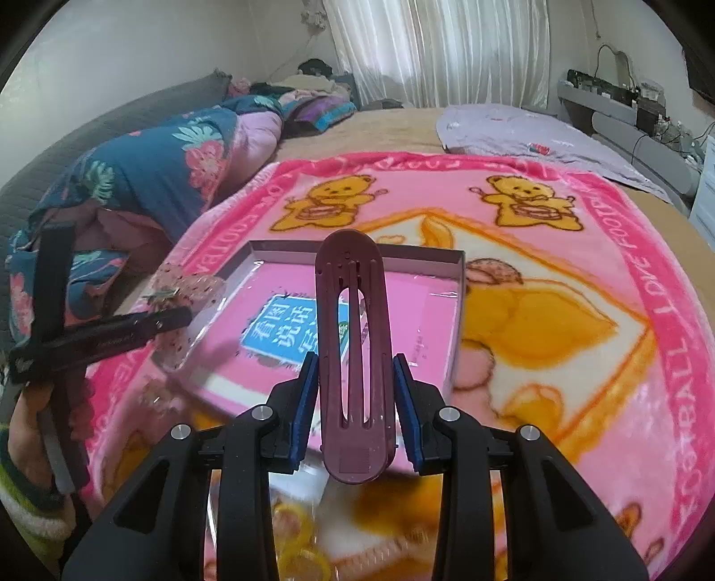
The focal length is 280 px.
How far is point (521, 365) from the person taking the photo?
0.208m

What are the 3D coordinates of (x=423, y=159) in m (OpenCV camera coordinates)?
(0.160, -0.309, 0.567)

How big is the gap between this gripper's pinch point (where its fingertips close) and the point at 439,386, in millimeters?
115

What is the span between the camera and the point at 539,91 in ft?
5.187

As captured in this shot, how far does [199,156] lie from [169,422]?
529 millimetres

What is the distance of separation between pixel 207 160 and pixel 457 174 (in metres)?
0.540

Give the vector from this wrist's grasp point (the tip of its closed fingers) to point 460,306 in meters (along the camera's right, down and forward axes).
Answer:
(0.094, -0.024, 0.107)

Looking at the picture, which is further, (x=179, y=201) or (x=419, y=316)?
(x=179, y=201)

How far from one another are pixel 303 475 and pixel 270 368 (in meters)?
0.115

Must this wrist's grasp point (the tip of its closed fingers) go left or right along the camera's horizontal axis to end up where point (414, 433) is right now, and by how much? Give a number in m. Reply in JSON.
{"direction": "right", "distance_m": 0.017}

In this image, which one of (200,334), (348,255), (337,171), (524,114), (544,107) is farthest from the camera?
(544,107)

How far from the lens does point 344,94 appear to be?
5.887 ft

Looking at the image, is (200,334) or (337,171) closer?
(200,334)

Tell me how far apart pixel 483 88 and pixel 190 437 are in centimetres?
282.9

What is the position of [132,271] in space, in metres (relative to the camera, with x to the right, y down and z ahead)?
(-0.545, -0.053, 0.510)

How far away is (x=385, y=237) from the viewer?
38.1 cm

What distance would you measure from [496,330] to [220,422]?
11.12 inches

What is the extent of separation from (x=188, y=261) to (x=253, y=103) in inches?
30.98

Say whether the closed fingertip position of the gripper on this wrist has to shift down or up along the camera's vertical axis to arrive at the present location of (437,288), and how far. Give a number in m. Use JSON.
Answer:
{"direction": "up", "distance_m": 0.042}

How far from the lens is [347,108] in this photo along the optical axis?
1.258 metres

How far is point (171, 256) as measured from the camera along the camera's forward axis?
45.4cm

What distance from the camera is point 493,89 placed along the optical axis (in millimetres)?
1749

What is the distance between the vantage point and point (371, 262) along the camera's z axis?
0.416 feet

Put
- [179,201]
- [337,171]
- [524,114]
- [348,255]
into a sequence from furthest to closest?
[524,114]
[337,171]
[179,201]
[348,255]

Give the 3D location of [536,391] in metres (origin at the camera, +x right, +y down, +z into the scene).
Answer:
(0.156, 0.084, 0.186)

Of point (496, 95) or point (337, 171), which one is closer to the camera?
point (337, 171)

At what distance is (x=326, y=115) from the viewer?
109.6 cm
